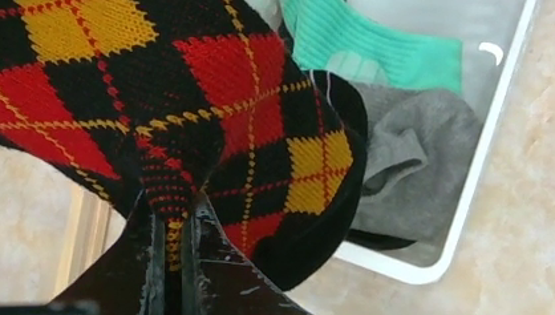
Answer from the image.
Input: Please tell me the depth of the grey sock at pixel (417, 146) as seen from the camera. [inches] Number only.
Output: 14.5
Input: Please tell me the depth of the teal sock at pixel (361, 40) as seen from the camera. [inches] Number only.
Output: 16.9
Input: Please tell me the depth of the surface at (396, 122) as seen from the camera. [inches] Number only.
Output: 14.9
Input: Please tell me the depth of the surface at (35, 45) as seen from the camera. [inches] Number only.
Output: 5.1
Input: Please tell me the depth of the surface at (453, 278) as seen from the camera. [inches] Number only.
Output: 16.2
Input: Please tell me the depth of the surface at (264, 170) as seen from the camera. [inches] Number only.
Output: 6.4
